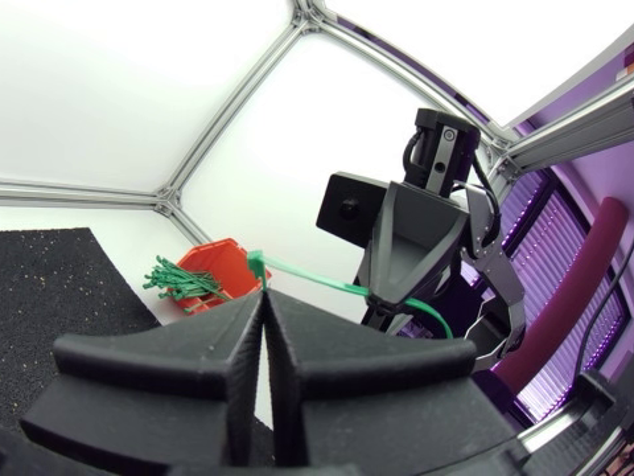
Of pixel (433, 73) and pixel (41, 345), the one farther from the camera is pixel (433, 73).
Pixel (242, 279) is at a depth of 0.717 meters.
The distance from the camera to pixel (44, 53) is 0.253 meters.
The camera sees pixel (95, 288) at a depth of 0.392 meters.
